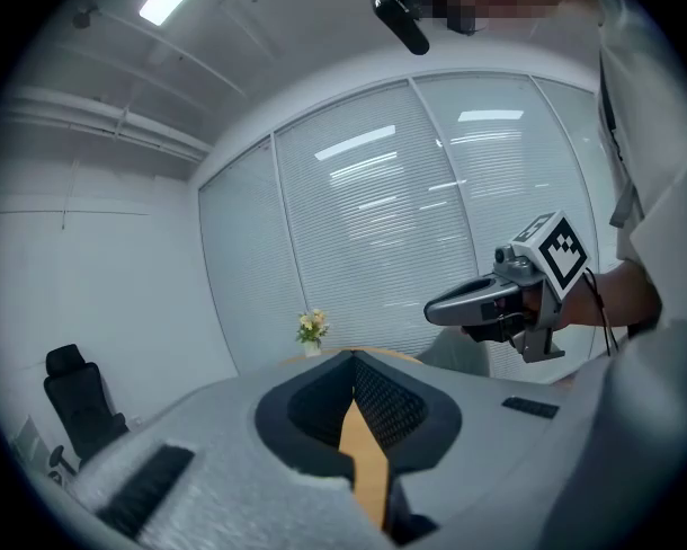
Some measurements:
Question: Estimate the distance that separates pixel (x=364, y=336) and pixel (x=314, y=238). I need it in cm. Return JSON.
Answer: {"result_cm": 71.4}

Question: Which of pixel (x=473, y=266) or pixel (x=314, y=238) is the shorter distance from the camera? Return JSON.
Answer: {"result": "pixel (x=473, y=266)"}

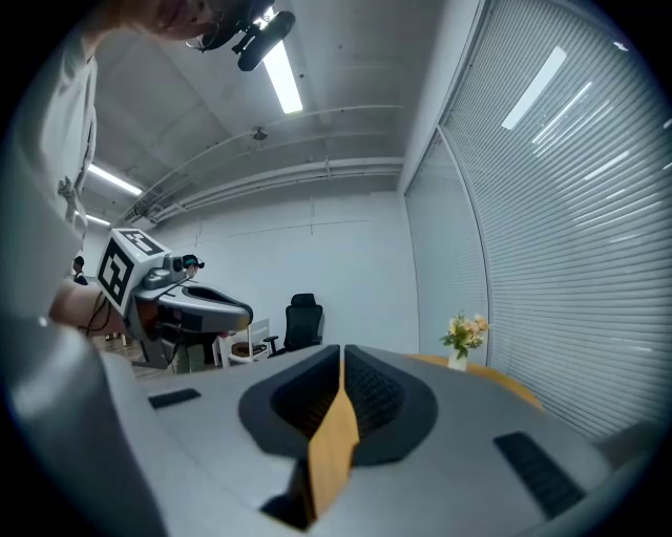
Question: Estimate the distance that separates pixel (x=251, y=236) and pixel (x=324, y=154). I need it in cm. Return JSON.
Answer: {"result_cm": 183.3}

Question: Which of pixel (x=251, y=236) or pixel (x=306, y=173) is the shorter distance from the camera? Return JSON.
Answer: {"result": "pixel (x=306, y=173)"}

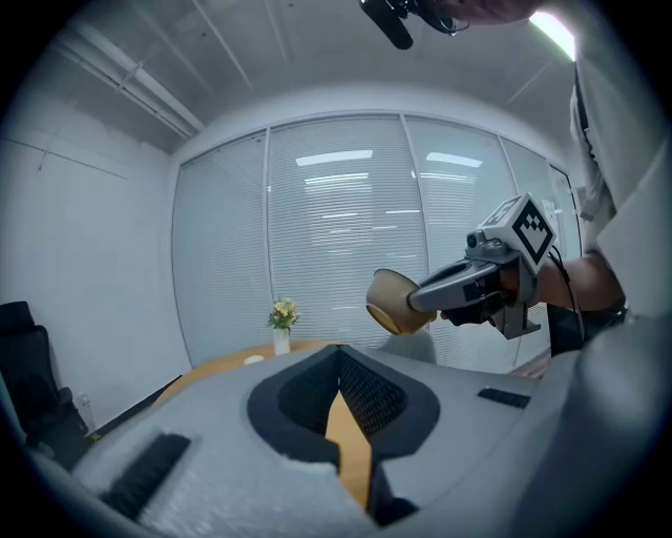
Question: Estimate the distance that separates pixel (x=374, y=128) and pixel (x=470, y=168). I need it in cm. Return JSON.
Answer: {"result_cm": 86.6}

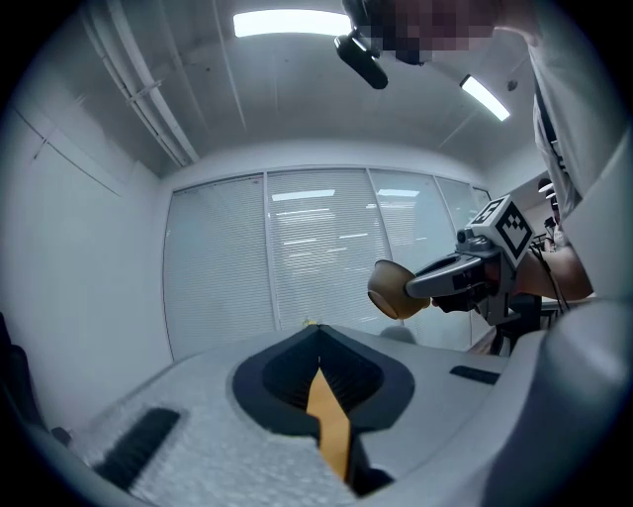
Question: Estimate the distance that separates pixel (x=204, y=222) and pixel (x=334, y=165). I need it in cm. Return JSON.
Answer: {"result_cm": 145.3}

